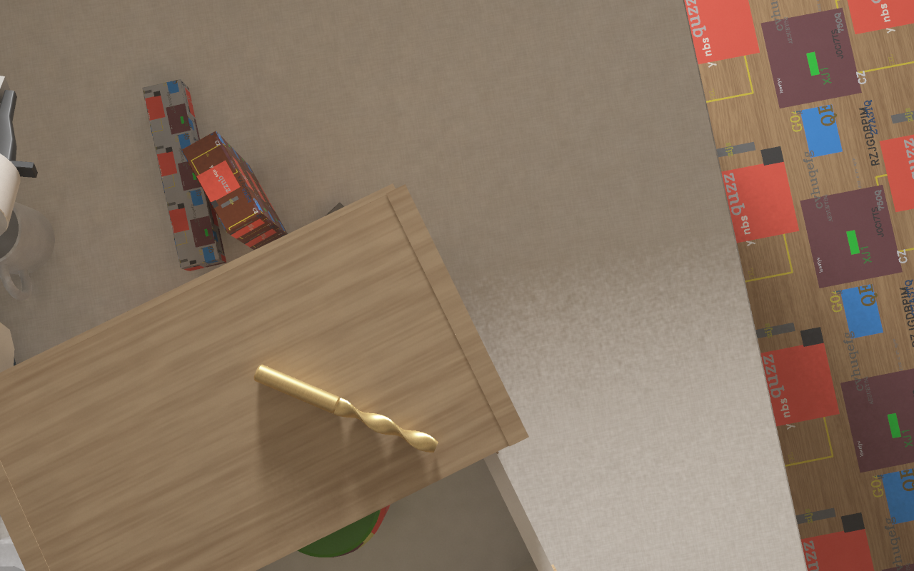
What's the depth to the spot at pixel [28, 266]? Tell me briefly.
Looks like 127 centimeters.
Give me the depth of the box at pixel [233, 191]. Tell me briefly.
Looks like 112 centimeters.
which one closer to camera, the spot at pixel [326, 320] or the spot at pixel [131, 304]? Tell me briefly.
The closer one is the spot at pixel [326, 320].
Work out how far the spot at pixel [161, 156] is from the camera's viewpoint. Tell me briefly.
It's about 127 centimeters away.
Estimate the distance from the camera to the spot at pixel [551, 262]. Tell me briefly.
130 centimeters or so.
